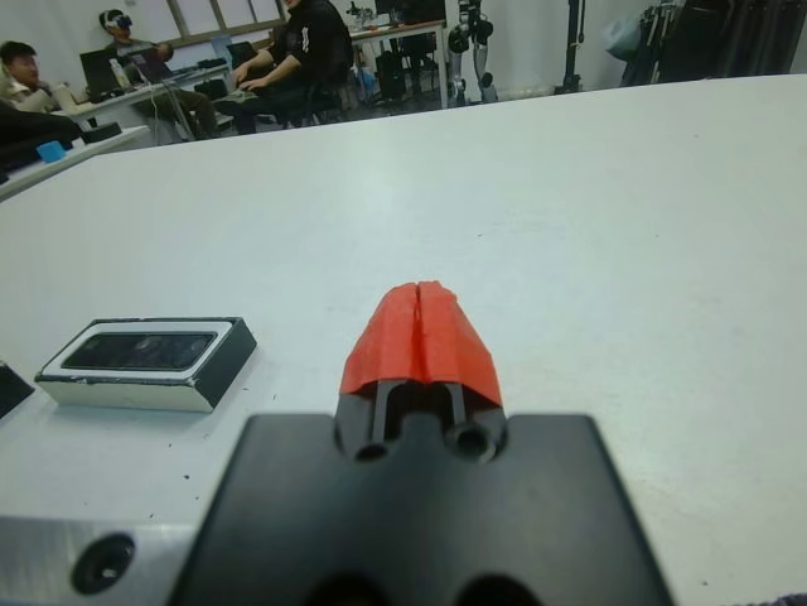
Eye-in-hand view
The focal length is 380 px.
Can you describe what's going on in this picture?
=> A gripper with red-covered fingertips points out over a mostly bare white table, with a small black and white box off to the left. In the background, a few people sit around desks with laptops, and one of them has a headset on. Some equipment and dark hanging items are along the far wall.
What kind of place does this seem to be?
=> It looks like an indoor workspace or lab with desks, computers and equipment.
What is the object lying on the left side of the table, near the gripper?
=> A small black and white box.
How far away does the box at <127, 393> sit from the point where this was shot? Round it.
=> ~18 cm
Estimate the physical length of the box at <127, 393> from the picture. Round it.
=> ~11 cm
